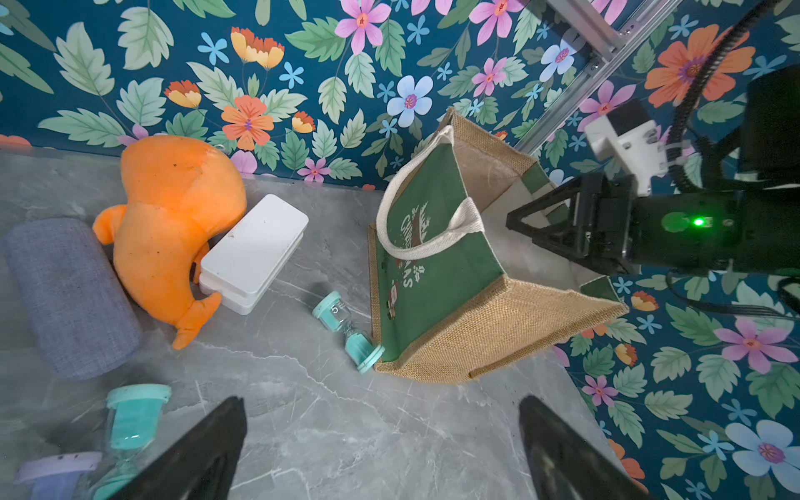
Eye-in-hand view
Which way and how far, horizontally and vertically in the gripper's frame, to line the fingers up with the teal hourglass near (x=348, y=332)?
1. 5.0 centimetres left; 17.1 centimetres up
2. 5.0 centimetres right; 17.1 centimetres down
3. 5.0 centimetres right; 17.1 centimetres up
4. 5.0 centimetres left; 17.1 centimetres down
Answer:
4.
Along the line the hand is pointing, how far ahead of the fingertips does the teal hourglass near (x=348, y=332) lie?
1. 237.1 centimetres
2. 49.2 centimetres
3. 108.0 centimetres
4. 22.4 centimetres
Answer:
4.
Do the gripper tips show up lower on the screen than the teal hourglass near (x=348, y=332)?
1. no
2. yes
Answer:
2.
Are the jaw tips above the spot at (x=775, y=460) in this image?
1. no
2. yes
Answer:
2.
